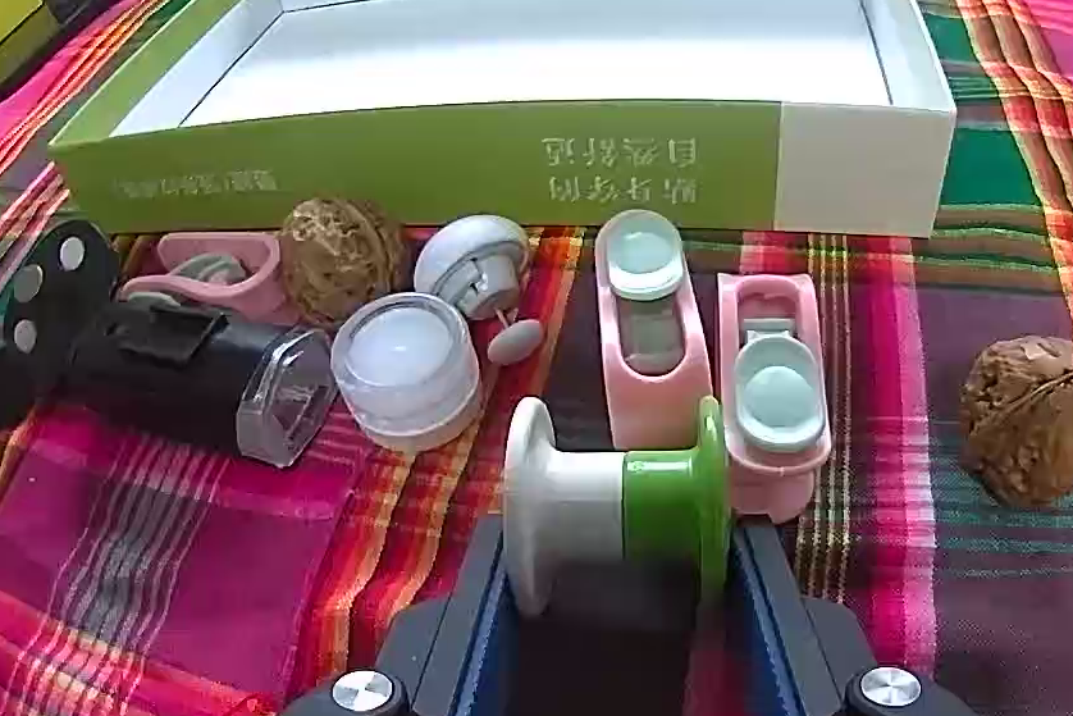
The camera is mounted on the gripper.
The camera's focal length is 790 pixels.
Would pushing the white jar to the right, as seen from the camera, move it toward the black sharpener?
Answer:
no
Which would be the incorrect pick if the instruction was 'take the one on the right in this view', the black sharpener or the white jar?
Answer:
the black sharpener
